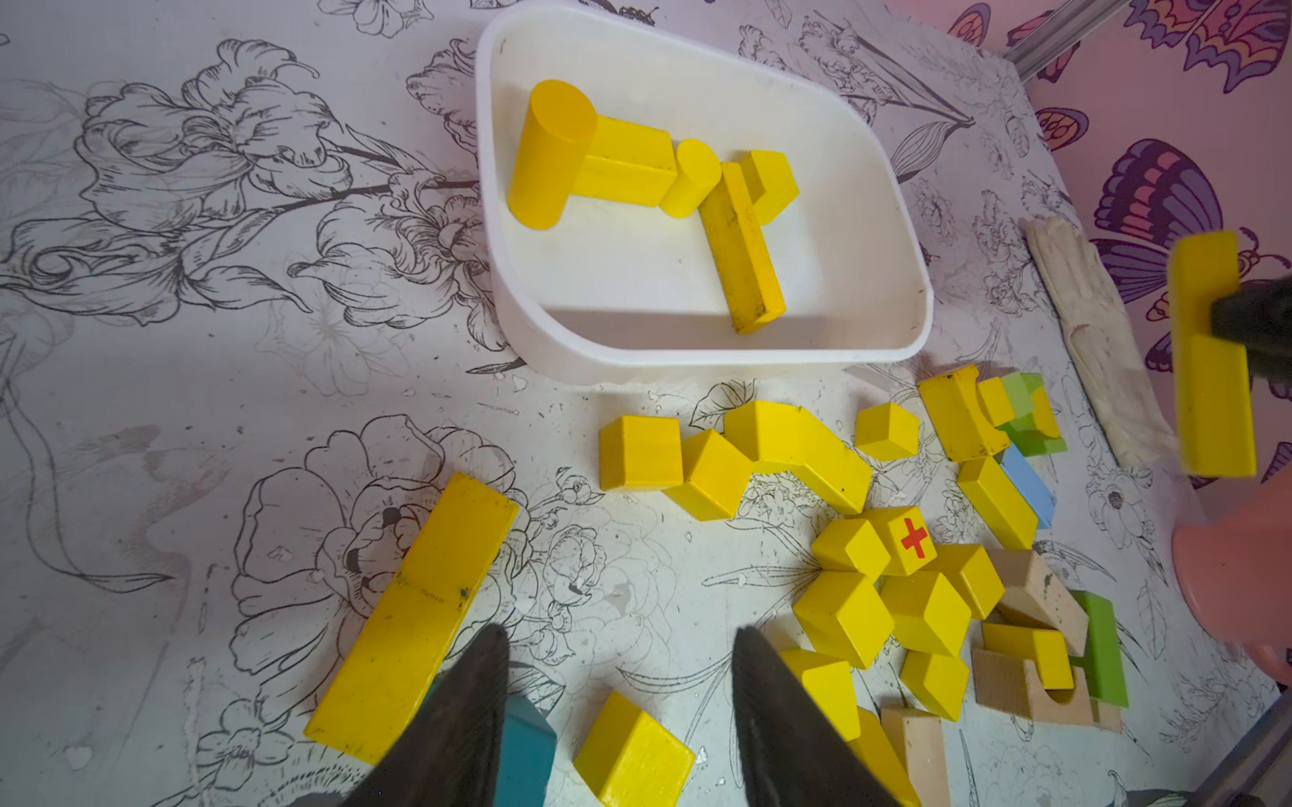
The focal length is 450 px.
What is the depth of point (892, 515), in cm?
25.4
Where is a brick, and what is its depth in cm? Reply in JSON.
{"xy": [626, 163], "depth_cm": 23.9}
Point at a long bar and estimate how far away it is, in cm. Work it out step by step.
Location: (741, 247)
Opposite edges: (719, 182), (763, 327)
Span in pixels = sqrt((763 - 719)^2 + (327 - 182)^2) = 152 px
Physical span ≈ 8.7 cm
Depth = focal length * physical span / span in pixels = 450 * 8.7 / 152 = 25.8 cm
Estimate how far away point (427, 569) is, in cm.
16.9
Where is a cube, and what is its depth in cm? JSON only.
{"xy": [769, 183], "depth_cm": 28.3}
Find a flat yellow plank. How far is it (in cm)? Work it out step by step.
Location: (419, 614)
Opposite edges: (379, 602), (452, 644)
Span in pixels = sqrt((452 - 379)^2 + (644 - 602)^2) = 84 px
Physical span ≈ 2.9 cm
Depth = focal length * physical span / span in pixels = 450 * 2.9 / 84 = 15.5 cm
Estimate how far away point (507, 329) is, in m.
0.20
